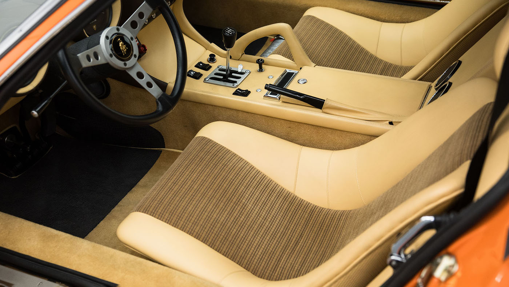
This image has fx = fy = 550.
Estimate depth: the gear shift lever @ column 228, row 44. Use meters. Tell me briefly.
That's 1.74 metres.
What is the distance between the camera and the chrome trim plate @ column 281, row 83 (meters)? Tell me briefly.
It's 1.75 metres away.
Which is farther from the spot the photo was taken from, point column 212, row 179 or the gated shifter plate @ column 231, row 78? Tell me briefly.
The gated shifter plate @ column 231, row 78 sits farther back.
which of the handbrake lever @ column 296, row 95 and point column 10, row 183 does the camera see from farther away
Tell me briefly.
Looks like point column 10, row 183.
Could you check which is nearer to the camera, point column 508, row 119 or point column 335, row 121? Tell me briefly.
That's point column 508, row 119.
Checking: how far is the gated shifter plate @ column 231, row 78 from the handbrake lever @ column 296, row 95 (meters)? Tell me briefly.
It comes to 0.27 metres.
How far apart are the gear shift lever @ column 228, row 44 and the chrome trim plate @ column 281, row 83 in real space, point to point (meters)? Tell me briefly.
I get 0.21 metres.
